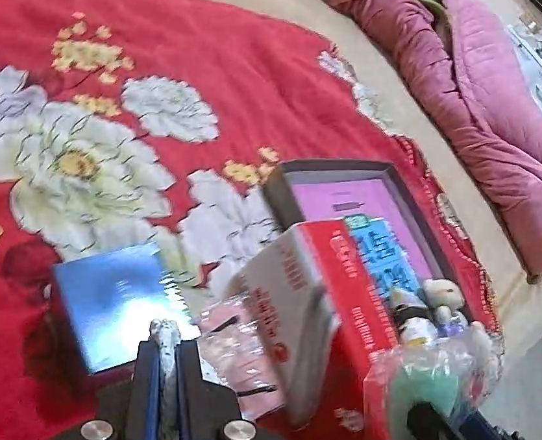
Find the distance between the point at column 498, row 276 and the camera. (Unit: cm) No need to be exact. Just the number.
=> 65
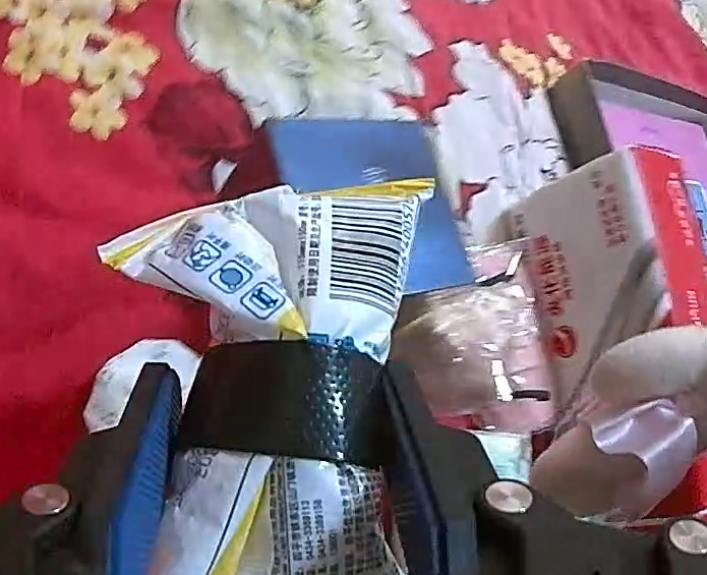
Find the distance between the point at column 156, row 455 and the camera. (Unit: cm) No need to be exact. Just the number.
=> 10
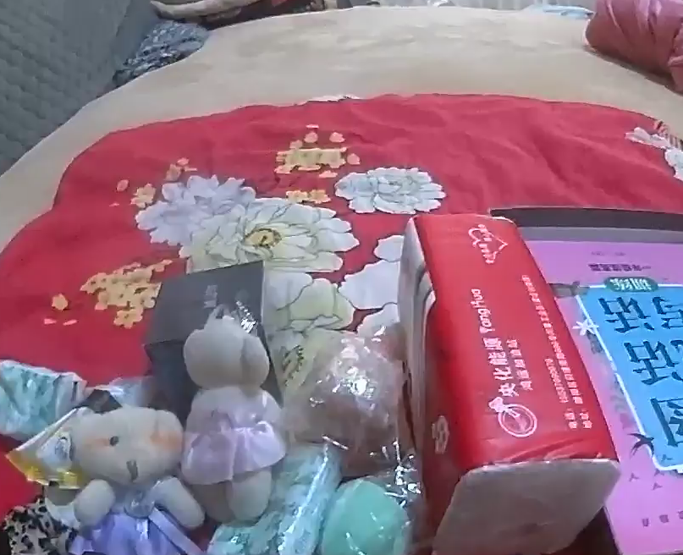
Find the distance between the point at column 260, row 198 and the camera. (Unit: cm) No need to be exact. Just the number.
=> 55
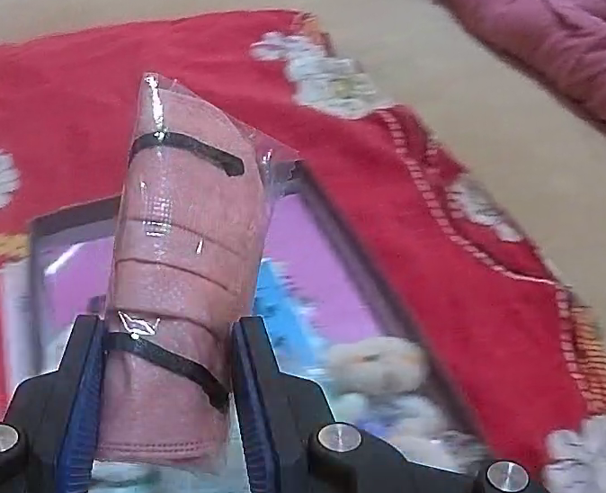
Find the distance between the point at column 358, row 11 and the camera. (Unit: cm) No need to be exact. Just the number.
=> 78
